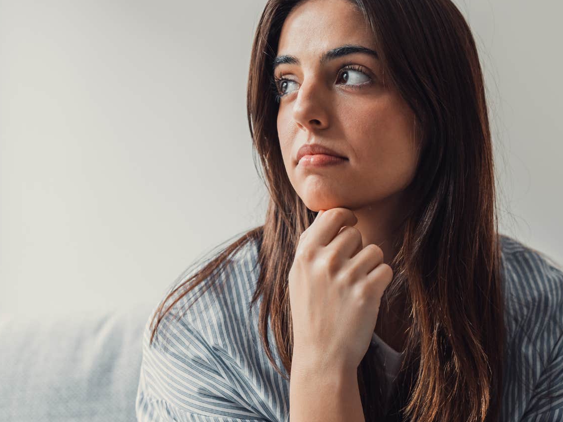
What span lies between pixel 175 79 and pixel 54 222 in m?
0.60

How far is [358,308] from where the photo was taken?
31.7 inches

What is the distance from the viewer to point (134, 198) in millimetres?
2576

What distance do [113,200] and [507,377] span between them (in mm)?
1848

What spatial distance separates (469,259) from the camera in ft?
3.05

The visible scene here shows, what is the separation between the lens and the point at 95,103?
257cm

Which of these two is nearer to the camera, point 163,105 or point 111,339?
point 111,339

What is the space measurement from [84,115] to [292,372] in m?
1.92

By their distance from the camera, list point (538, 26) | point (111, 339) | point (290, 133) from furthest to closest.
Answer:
point (538, 26) → point (111, 339) → point (290, 133)

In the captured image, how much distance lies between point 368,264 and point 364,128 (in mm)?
144

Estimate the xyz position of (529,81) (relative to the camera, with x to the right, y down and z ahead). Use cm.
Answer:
(77, -40, 248)

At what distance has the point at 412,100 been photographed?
2.81 ft

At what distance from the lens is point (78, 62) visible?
2568 mm

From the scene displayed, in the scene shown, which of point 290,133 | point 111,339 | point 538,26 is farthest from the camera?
point 538,26

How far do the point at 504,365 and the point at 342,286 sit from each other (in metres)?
0.25

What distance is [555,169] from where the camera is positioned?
2483 millimetres

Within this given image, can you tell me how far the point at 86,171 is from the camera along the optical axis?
8.46 feet

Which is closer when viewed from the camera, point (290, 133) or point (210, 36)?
point (290, 133)

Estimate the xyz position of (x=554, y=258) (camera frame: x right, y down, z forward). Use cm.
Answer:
(85, 15, 247)

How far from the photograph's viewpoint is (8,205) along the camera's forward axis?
260 centimetres

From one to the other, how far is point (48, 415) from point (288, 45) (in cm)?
63

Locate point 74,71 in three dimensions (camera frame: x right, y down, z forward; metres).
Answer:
(-0.66, -0.44, 2.57)

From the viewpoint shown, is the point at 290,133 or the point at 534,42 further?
the point at 534,42
